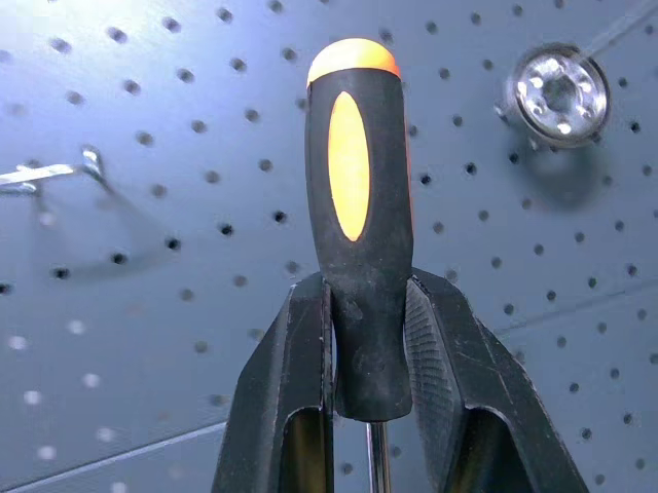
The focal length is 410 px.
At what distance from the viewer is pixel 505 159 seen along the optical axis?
0.723 ft

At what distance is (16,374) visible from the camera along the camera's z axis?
18.8 cm

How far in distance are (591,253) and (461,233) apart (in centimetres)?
8.0

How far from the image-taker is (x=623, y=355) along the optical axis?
0.232 metres

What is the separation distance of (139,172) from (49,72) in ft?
0.205

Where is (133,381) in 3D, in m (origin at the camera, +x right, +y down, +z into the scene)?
(-0.095, 0.064, 0.194)

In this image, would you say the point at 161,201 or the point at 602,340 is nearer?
the point at 161,201

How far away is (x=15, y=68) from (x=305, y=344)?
21.1 centimetres

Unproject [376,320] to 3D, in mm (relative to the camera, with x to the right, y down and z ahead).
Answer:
(11, 16, 90)

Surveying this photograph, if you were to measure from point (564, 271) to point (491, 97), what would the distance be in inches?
4.16

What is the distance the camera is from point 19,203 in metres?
0.188

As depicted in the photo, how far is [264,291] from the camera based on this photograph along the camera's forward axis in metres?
0.202

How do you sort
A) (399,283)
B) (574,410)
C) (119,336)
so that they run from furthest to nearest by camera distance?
(574,410)
(119,336)
(399,283)

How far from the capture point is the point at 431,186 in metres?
0.215

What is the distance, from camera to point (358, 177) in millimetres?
89

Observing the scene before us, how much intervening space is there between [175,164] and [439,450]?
0.581 ft

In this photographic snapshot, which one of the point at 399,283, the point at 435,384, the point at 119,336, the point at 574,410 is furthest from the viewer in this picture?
the point at 574,410

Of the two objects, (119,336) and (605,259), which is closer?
(119,336)

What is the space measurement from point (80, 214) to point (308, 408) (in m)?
0.179

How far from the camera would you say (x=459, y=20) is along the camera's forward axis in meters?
0.216

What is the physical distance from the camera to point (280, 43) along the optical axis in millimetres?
205

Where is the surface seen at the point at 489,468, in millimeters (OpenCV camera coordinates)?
(25, 34, 61)

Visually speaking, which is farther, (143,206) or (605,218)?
(605,218)
